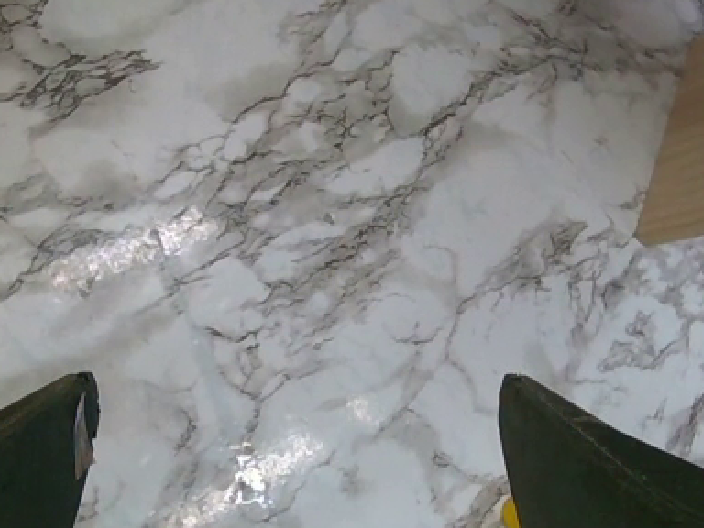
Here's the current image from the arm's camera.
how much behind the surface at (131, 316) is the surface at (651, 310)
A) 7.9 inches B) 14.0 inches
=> A
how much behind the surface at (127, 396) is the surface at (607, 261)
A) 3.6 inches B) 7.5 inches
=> B
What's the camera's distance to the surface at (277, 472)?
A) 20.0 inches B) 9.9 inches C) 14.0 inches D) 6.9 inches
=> C
